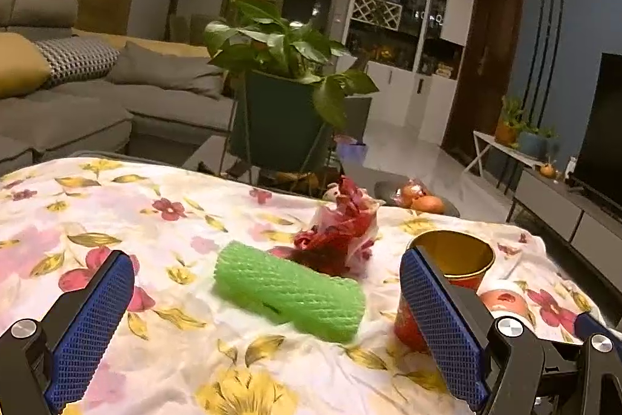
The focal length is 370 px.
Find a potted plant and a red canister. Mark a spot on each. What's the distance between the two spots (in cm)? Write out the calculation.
Potted plant: at (290, 107), depth ≈ 55.9 cm
Red canister: at (465, 258), depth ≈ 25.0 cm
Gap in the image plane ≈ 19.4 cm
Depth gap = 55.9 - 25.0 = 30.9 cm
Straight-line distance = √(gap in the image plane² + depth gap²) = √(19.4² + 30.9²) = 36.5 cm
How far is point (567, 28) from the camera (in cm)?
200.3
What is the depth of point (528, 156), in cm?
213.6
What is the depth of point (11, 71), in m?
1.187
